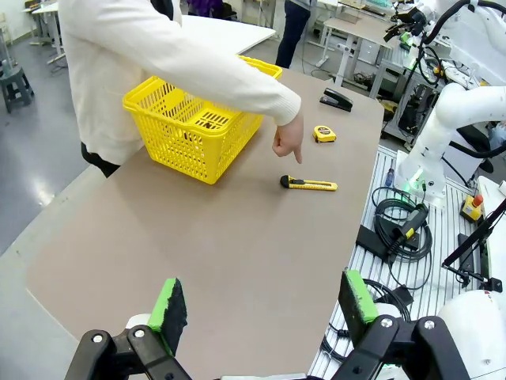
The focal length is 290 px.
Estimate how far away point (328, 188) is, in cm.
69.3
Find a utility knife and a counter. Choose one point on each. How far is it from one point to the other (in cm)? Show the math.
Utility knife: pixel (309, 184), depth ≈ 69.0 cm
Counter: pixel (198, 237), depth ≈ 57.9 cm
Difference in the image plane ≈ 27.5 cm
Depth difference = 69.0 - 57.9 = 11.1 cm
Distance = √(difference in the image plane² + depth difference²) = √(27.5² + 11.1²) = 29.7 cm
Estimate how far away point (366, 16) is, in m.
2.401
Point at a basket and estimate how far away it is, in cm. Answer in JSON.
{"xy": [190, 131], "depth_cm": 51.1}
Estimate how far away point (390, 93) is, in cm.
266.3
